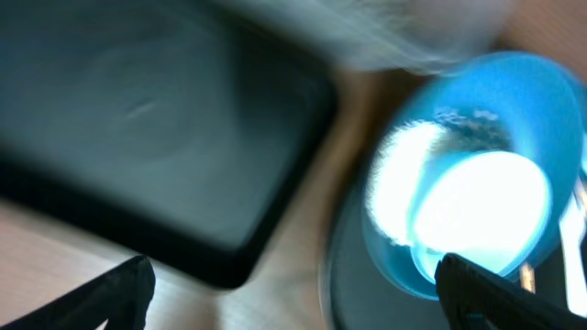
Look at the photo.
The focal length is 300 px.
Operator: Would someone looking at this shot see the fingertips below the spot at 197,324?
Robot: No
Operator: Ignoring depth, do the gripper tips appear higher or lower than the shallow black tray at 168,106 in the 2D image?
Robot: Lower
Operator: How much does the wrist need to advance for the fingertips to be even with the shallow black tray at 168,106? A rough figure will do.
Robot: 6 in
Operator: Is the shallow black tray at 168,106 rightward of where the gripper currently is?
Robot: No
